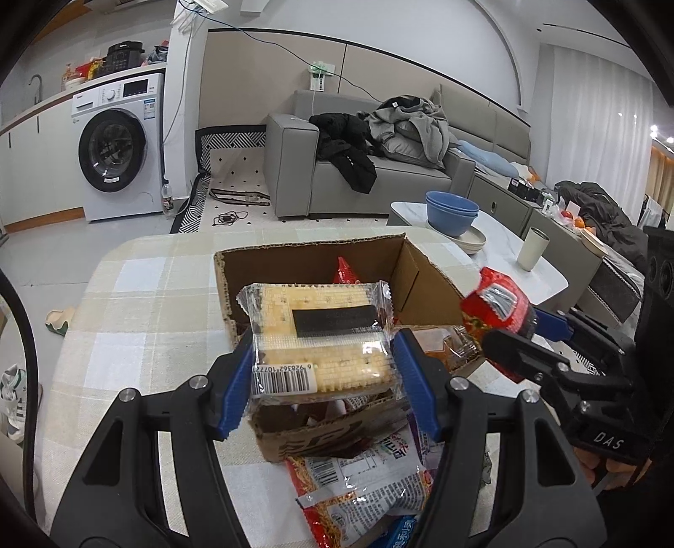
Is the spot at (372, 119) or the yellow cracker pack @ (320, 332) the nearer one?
The yellow cracker pack @ (320, 332) is the nearer one.

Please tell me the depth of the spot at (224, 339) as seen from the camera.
33.0 cm, roughly.

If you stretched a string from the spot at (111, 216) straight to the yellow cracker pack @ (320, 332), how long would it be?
Approximately 237.0 cm.

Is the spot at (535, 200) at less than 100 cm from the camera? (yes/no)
No

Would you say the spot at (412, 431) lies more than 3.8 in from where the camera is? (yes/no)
Yes

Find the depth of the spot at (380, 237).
Around 34.5 cm.

